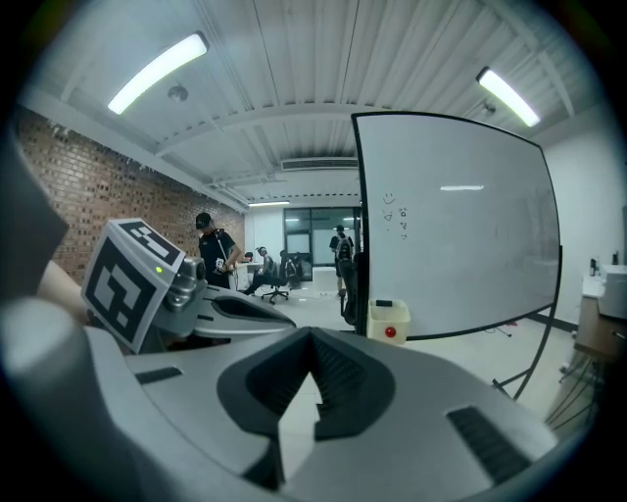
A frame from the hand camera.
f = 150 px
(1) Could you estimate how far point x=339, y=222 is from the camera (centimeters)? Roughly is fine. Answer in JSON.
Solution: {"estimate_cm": 387}
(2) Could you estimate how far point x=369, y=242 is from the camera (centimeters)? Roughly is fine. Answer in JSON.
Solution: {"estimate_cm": 47}
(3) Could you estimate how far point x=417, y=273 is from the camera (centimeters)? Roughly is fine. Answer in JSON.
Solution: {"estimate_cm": 43}
